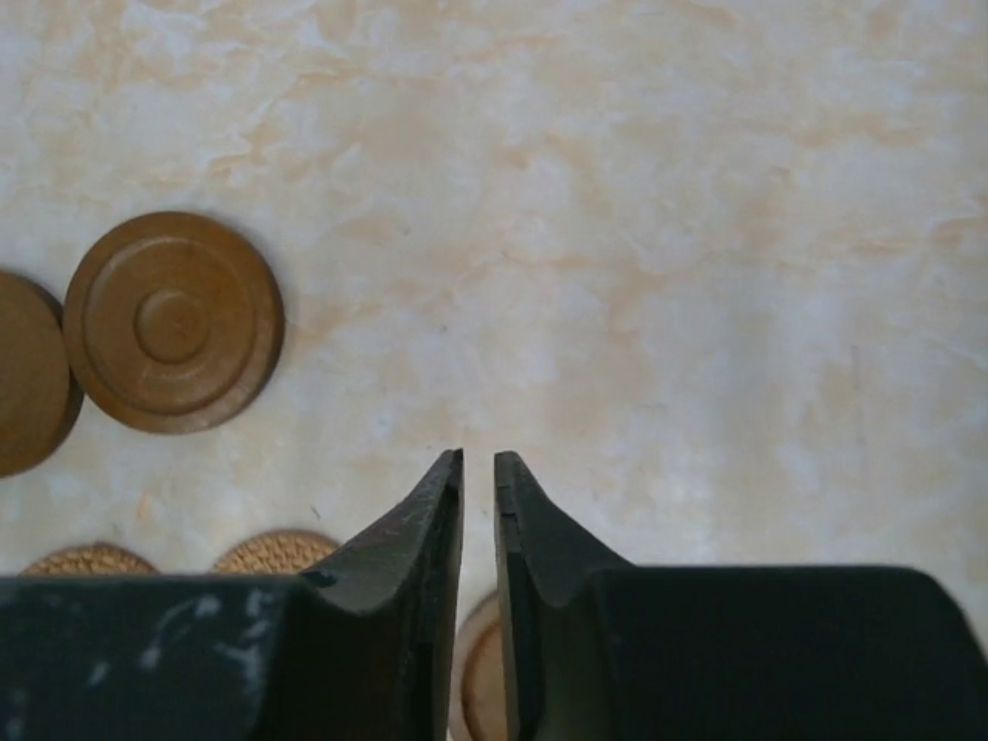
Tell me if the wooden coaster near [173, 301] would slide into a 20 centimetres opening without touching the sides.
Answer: yes
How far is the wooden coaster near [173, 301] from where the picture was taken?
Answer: Maybe 29.6 centimetres.
